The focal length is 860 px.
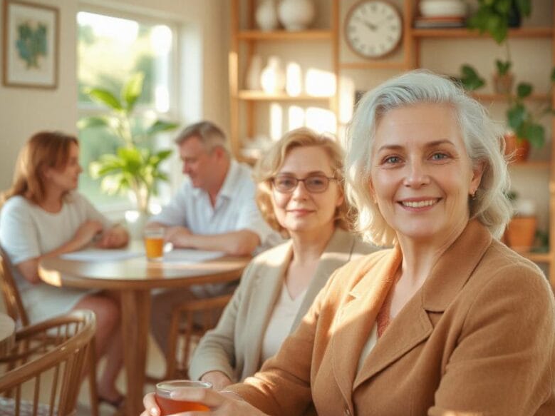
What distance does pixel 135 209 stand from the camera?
5.53 meters

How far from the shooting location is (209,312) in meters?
3.55

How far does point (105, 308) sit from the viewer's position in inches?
156

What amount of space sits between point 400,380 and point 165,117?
4664 millimetres

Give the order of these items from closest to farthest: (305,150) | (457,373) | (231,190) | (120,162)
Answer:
1. (457,373)
2. (305,150)
3. (231,190)
4. (120,162)

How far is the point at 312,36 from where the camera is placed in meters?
5.83

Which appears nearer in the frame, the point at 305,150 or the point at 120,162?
the point at 305,150

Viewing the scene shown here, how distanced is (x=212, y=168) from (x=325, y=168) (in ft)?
5.88

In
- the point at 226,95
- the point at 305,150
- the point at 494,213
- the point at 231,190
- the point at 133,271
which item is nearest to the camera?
the point at 494,213

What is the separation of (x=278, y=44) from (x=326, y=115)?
0.65 m

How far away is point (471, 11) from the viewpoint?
570cm

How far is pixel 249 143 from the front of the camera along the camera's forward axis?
6.11 m

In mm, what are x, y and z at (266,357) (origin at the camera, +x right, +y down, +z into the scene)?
(-29, 408, 2373)

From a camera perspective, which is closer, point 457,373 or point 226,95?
point 457,373

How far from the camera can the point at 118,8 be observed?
207 inches

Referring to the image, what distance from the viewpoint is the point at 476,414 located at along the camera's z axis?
1.26 metres

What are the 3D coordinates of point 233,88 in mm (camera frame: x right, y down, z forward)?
(-306, -830, 5992)

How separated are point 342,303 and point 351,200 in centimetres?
24

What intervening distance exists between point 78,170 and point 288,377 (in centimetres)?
254

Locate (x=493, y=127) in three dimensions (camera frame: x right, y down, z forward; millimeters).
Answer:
(400, -149, 1594)

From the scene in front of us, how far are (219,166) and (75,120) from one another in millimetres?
994

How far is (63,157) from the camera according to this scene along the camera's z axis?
390 centimetres

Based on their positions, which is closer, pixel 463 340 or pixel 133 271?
pixel 463 340
